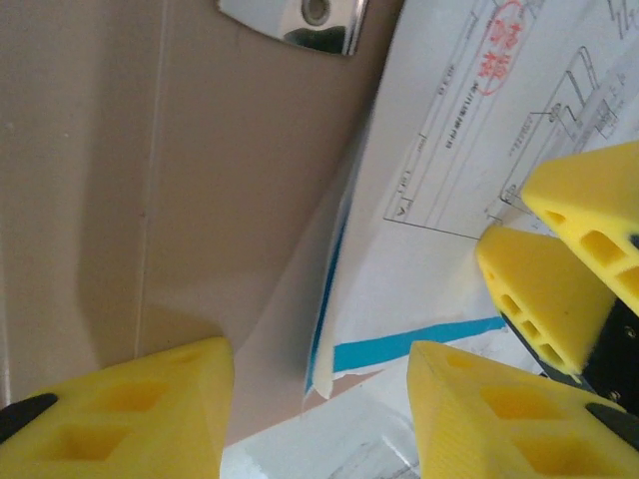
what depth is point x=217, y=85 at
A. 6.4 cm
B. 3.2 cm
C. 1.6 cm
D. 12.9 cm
A
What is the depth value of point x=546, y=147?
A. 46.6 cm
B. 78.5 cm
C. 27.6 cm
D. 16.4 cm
D
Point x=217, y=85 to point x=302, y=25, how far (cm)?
2.0 cm
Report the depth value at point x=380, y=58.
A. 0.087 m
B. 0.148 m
A
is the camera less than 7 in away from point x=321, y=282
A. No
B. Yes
B
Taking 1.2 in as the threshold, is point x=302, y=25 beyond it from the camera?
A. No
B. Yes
B
